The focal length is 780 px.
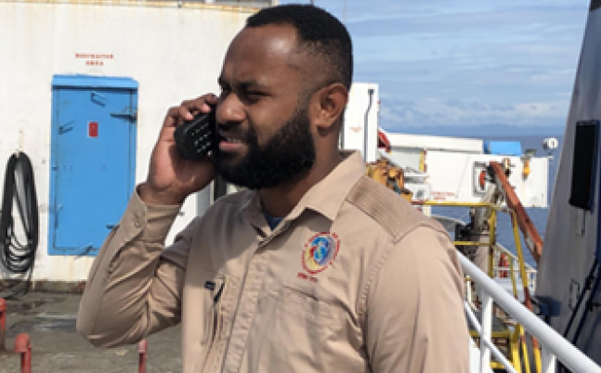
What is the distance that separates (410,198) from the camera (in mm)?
9783

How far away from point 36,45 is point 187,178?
8265mm

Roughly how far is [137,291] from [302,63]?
82cm

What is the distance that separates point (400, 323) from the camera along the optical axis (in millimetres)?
1778

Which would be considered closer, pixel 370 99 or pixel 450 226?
pixel 370 99

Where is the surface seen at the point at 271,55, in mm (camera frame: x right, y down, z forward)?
(-73, -332, 1974)

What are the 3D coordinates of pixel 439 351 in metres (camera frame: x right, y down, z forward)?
(0.32, 0.37, 1.78)

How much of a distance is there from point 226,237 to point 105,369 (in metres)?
5.19

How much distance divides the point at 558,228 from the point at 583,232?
795 millimetres

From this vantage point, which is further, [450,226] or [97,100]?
[450,226]

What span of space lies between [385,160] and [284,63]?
33.1 ft

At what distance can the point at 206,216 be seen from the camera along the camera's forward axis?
2332mm

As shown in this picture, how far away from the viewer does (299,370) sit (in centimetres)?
186

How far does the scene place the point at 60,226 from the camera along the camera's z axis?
976 centimetres

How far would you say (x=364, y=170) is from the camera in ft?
6.95

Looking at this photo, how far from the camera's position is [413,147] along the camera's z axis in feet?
63.3

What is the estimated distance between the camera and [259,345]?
76.6 inches

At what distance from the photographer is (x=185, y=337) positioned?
85.7 inches

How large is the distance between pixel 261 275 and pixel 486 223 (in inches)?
581

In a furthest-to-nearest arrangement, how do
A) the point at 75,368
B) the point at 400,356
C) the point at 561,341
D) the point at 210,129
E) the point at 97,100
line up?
the point at 97,100, the point at 75,368, the point at 561,341, the point at 210,129, the point at 400,356

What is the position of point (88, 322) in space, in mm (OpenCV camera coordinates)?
(-611, 393, 2251)

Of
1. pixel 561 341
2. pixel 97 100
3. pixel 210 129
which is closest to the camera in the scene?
pixel 210 129

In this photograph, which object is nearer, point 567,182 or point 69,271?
point 567,182
